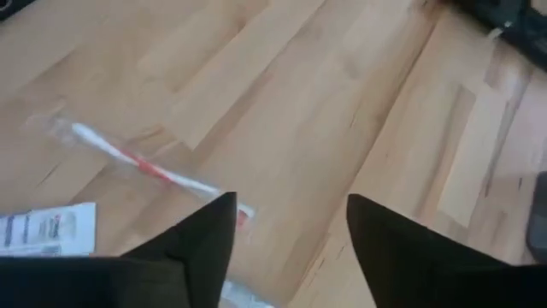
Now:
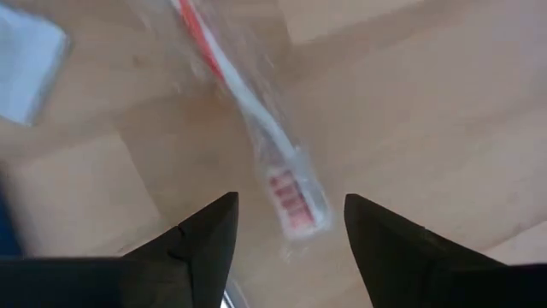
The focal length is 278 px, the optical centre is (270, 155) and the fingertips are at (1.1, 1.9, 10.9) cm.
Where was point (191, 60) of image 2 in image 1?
[153, 180]
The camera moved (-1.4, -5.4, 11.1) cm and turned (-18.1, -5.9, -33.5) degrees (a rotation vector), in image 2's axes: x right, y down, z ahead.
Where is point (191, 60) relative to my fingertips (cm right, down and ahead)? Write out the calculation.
Match in image 1: (153, 180)
Lens distortion: small, but the shift is too small to rely on once the turn is undone
Depth: about 11.0 cm
Right of the camera = (x - centre x) * depth / focal length = (191 - 270) * 11.0 / 278 = -3.1 cm
Down from the camera = (y - centre y) * depth / focal length = (60 - 155) * 11.0 / 278 = -3.8 cm
From the fingertips = (right, down, depth) - fingertips = (-3.1, -3.8, 11.0) - (1.1, 1.9, 10.9) = (-4.2, -5.7, 0.1) cm
Between the fingers? no
